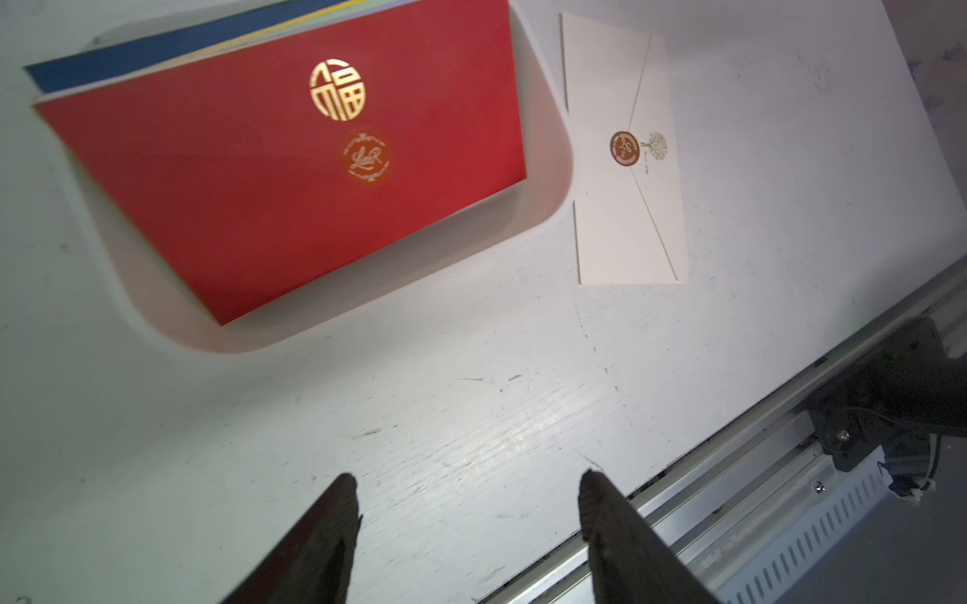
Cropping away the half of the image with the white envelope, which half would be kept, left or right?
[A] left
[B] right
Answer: [A] left
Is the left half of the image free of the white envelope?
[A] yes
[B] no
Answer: [A] yes
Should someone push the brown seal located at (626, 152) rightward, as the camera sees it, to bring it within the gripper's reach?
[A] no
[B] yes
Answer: [A] no
